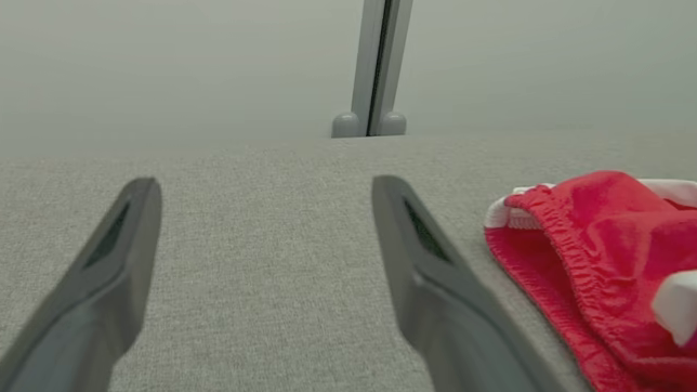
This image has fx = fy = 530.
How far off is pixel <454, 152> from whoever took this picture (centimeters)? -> ~44.8 cm
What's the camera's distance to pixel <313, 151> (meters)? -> ~0.432 m
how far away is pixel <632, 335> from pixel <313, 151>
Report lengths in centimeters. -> ~25.3 cm
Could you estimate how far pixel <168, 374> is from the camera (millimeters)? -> ~230 mm
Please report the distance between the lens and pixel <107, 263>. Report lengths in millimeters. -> ~79 mm
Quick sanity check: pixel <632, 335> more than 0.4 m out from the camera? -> Nope
